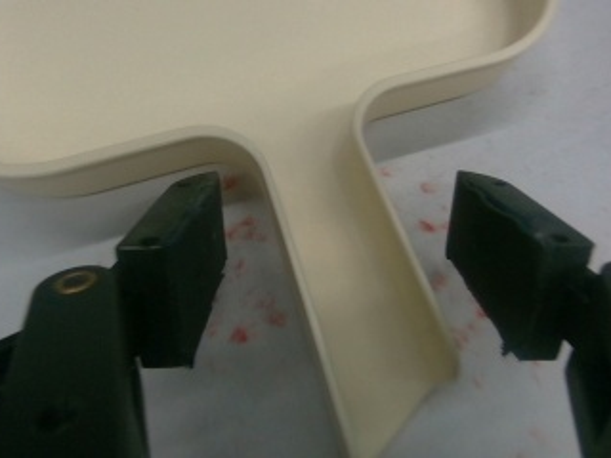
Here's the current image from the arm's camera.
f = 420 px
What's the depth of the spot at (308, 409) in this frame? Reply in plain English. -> The spot at (308, 409) has a depth from the camera of 0.101 m.
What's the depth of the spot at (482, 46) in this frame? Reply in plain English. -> The spot at (482, 46) has a depth from the camera of 0.141 m.
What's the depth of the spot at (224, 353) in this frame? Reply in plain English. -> The spot at (224, 353) has a depth from the camera of 0.105 m.
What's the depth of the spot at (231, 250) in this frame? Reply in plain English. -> The spot at (231, 250) has a depth from the camera of 0.109 m.
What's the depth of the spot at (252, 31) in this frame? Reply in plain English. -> The spot at (252, 31) has a depth from the camera of 0.140 m.
